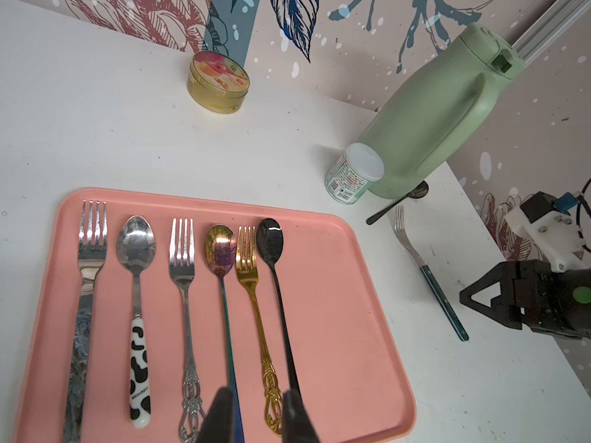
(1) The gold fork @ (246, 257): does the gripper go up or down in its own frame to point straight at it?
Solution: down
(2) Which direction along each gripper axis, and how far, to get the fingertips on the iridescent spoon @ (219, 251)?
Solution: 1.8 inches to the left; 3.4 inches down; 9.0 inches forward
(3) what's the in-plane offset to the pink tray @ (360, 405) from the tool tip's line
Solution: 4.3 inches to the right; 8.8 inches down
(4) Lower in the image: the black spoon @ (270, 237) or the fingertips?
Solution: the fingertips
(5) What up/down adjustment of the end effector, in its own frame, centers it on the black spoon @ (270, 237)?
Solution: 3.5 inches down
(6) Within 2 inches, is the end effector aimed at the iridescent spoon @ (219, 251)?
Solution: nope
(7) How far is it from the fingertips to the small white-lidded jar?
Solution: 16.1 inches
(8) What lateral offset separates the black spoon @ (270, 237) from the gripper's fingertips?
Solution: 0.5 inches to the right
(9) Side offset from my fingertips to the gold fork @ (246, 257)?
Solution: 0.7 inches to the left
